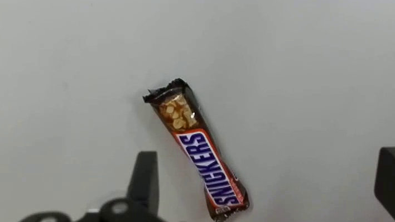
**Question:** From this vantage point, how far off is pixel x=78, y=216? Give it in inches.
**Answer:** Around 14.1 in.

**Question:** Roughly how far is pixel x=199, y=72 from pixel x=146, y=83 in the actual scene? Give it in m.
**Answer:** The distance is about 0.043 m.

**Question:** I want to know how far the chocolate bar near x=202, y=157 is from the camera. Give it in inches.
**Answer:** The depth is 12.6 in.

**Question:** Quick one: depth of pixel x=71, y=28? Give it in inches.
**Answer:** 12.0 in or so.

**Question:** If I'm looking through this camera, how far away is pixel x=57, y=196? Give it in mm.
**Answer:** Roughly 349 mm from the viewpoint.

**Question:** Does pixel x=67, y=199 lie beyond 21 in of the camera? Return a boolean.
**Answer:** false

